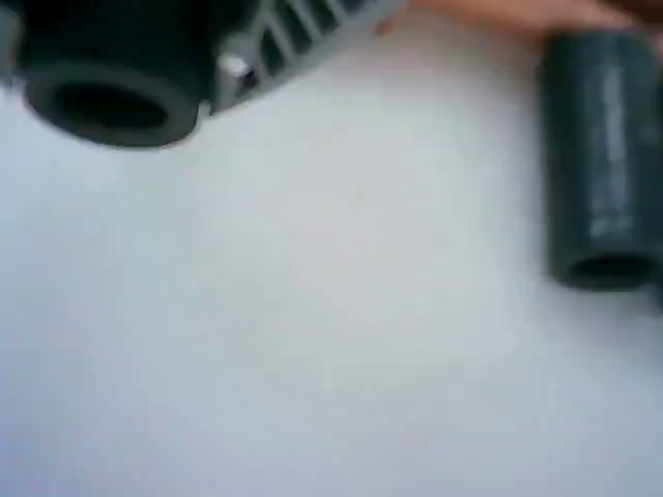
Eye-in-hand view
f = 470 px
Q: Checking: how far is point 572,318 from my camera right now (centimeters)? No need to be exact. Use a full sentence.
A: The z-distance from the camera to point 572,318 is 16 centimeters.
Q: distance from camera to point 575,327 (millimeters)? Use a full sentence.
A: The camera is separated from point 575,327 by 164 millimeters.
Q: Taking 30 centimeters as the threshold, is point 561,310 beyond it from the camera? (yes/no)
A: no
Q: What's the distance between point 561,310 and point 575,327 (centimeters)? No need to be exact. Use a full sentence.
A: The estimated distance from point 575,327 to point 561,310 is 1 centimeter.
